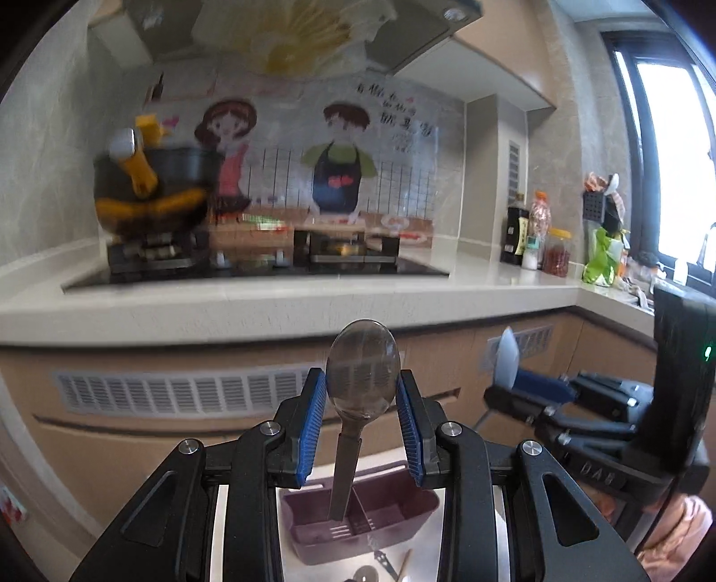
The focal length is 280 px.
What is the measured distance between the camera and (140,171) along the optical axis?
0.831ft

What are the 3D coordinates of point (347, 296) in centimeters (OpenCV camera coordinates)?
(-1.4, -0.7, 32.7)

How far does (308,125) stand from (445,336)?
75.8cm

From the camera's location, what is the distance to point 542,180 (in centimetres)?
82.8

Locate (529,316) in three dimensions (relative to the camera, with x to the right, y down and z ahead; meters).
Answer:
(0.379, 0.032, 0.531)

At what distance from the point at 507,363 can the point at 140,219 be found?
0.545m

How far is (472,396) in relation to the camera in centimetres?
53.0

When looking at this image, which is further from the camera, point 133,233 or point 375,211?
point 375,211

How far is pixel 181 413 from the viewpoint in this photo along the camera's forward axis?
1.011ft

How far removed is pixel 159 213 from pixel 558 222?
1.181 meters

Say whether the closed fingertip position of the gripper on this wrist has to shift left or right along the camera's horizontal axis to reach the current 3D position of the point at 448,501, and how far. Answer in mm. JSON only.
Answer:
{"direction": "right", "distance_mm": 23}

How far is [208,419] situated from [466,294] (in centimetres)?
42.7

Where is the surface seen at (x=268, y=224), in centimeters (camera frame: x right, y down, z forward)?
(-28.2, -24.1, 80.4)

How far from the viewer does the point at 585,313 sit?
1.855 feet

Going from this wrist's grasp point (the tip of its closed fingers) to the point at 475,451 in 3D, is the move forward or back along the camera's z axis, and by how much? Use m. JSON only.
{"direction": "back", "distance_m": 0.065}

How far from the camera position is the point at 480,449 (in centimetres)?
6.6

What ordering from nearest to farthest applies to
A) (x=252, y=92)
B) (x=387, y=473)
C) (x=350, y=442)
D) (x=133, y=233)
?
(x=350, y=442), (x=387, y=473), (x=133, y=233), (x=252, y=92)

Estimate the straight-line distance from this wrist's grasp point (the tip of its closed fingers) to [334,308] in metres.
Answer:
0.198

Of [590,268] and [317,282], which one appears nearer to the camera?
[317,282]

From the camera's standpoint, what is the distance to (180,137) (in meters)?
0.601

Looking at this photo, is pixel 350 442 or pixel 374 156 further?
pixel 374 156

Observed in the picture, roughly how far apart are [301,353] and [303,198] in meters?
0.619

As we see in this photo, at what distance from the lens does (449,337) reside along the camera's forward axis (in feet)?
1.463

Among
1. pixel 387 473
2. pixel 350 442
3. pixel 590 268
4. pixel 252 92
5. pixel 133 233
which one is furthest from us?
pixel 590 268

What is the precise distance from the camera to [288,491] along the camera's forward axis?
0.887 feet

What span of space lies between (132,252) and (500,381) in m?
0.623

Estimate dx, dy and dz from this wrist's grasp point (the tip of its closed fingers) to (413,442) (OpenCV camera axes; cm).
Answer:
(1.7, 0.9, -5.4)
